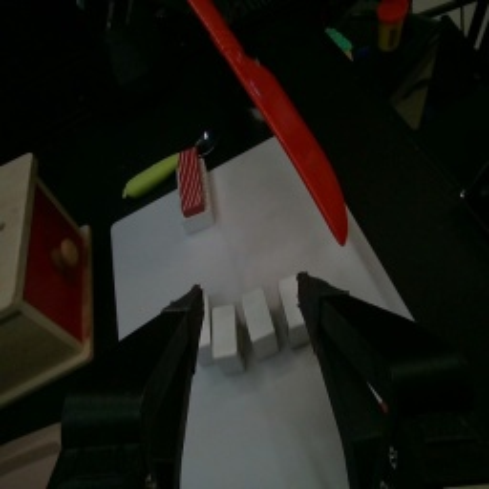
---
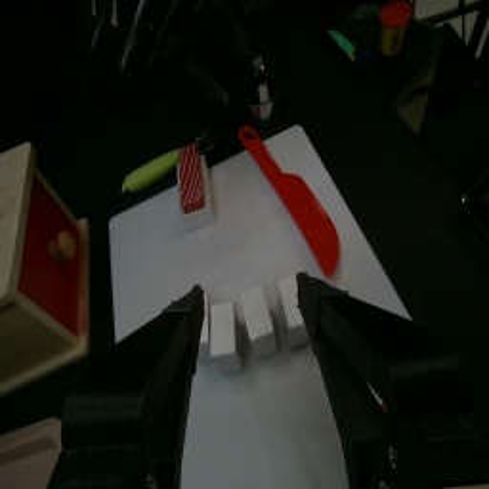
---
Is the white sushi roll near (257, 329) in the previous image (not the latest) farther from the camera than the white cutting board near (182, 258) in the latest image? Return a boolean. false
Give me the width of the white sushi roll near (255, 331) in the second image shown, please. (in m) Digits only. 0.020
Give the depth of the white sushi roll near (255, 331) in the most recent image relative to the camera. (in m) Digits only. 0.250
